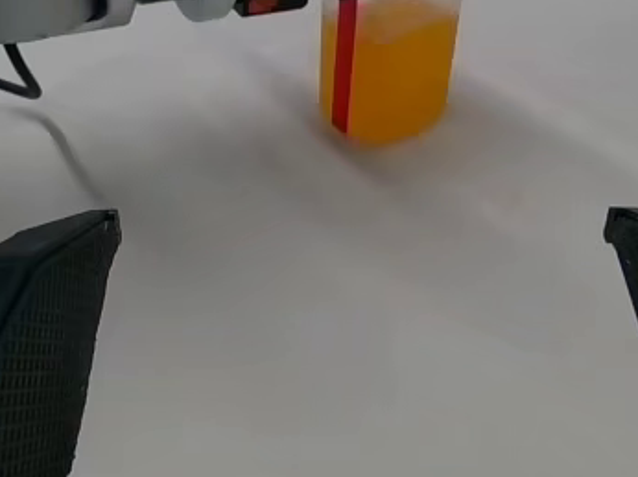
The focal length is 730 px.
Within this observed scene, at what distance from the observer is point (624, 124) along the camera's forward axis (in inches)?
14.18

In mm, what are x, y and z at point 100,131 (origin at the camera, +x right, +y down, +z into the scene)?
(-104, -50, 337)

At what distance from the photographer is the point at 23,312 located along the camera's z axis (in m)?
0.069

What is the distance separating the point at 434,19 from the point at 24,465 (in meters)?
0.272

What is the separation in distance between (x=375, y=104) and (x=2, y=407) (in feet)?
0.888

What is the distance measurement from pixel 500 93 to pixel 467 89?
1.7 cm

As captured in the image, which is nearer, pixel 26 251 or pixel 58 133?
pixel 26 251

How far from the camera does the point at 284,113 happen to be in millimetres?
356

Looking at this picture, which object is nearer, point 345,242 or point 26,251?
point 26,251

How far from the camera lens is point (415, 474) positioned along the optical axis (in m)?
0.216

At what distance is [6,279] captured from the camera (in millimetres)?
73

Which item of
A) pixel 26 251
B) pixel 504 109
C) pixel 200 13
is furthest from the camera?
pixel 504 109

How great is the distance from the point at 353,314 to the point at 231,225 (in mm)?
65

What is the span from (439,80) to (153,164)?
13.6 cm

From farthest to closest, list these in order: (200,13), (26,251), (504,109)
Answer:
(504,109) → (200,13) → (26,251)

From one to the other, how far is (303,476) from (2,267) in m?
0.156

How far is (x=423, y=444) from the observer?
0.223 meters

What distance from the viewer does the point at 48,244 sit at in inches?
3.18

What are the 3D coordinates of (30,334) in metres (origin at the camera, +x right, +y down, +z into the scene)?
(-0.028, 0.009, 0.071)

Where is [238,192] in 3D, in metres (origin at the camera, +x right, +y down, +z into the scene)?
(-0.035, -0.020, 0.308)

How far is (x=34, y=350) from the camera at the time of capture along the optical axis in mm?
72

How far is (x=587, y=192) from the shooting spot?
31.9 centimetres

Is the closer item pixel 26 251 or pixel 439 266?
pixel 26 251
